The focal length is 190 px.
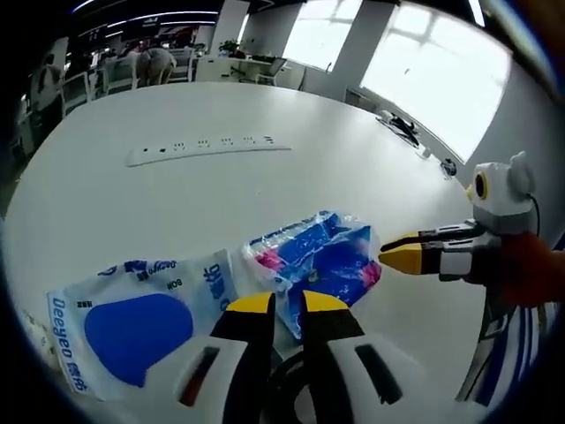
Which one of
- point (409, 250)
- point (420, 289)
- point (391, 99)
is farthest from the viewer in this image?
point (391, 99)

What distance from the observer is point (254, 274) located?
16.0 cm

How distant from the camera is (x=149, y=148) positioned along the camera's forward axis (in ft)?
0.758

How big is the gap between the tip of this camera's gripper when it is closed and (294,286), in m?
0.016

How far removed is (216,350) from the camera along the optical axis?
5.0 cm

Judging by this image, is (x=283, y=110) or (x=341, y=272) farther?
(x=283, y=110)

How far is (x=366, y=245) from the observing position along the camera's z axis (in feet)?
0.645

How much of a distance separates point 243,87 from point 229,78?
2645 mm

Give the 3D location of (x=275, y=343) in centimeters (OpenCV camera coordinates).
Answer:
(-1.0, 10.8, 12.4)

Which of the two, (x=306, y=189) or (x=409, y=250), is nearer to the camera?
(x=409, y=250)

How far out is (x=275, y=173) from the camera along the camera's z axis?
0.273 meters

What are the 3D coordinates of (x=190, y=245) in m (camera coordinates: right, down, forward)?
(-0.094, 0.033, 0.160)

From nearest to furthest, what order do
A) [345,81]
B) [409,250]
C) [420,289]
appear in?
1. [409,250]
2. [420,289]
3. [345,81]

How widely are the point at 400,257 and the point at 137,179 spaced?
1.054 ft

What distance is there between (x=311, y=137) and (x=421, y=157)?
0.790 m

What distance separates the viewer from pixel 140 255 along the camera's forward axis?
133 millimetres

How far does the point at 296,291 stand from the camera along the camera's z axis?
14.0cm

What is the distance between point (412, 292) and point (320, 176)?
0.234 meters

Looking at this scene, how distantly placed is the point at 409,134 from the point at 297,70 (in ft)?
8.698

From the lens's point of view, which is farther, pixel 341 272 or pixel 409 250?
pixel 341 272

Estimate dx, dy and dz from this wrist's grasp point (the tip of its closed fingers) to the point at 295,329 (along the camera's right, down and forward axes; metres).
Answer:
(0.008, 0.046, 0.005)

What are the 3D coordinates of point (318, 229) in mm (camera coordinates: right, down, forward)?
(34, 21, 209)

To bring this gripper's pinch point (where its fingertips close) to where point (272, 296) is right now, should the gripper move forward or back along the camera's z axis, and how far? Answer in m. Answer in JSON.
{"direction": "back", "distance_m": 0.025}

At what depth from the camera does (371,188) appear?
0.336 m

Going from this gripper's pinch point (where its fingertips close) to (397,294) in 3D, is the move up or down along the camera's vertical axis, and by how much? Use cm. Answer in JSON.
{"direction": "down", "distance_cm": 5.5}

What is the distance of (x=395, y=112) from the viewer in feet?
5.960

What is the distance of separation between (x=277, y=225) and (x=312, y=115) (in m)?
0.488
